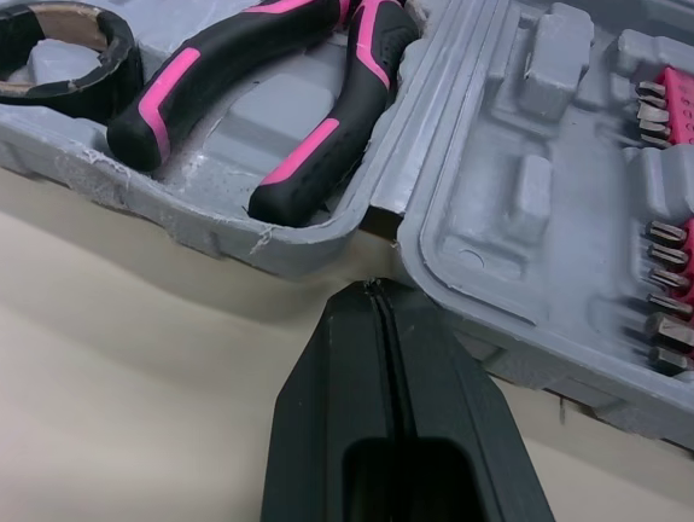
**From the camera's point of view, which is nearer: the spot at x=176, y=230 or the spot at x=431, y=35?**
the spot at x=176, y=230

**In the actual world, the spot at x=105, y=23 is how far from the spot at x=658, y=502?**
~6.9 inches

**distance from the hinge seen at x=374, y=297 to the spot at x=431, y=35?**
~4.1 inches

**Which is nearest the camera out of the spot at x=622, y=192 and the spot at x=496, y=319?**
the spot at x=496, y=319

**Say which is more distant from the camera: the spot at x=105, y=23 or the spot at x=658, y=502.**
the spot at x=105, y=23

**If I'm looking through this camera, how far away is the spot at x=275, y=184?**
~4.0 inches

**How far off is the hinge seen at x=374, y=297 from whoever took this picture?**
~3.5 inches

